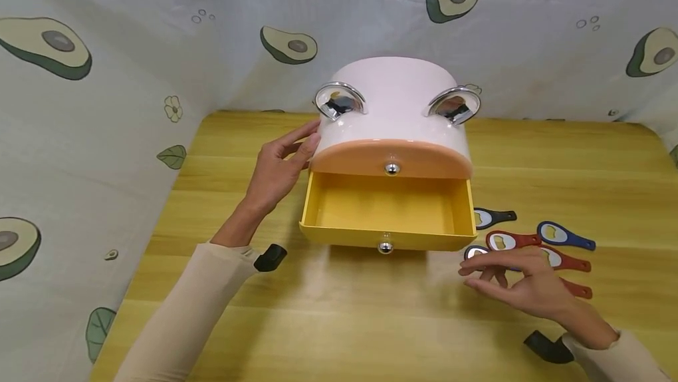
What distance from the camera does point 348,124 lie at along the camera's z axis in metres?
0.395

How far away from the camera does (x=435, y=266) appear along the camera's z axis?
1.736 ft

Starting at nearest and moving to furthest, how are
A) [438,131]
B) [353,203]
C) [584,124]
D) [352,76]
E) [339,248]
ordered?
[438,131] < [352,76] < [353,203] < [339,248] < [584,124]

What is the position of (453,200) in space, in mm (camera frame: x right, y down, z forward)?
(177, 16, 469)

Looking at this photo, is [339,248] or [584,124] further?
[584,124]

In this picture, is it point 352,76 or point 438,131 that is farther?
point 352,76

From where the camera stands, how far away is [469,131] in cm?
63.0

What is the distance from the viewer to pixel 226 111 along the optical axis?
72.0 cm

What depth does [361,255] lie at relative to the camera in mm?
547

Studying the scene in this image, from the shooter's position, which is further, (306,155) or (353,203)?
(353,203)

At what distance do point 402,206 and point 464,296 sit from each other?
7.72 inches

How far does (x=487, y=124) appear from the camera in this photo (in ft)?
2.092

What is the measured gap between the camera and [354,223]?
458 millimetres

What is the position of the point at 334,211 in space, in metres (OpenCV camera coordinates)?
(-0.007, 0.034, 0.476)

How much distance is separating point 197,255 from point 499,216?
0.487 meters

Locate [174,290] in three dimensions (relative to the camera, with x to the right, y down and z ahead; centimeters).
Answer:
(-18.1, 12.1, 36.4)

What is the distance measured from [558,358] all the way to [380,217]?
0.941ft

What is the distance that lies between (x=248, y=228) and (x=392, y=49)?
15.60 inches

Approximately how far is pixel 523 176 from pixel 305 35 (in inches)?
19.21

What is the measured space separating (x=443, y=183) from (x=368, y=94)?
201mm

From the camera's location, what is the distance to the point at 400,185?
0.491 meters

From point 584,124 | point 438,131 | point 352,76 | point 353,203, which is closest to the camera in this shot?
point 438,131

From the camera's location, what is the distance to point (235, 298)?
519mm
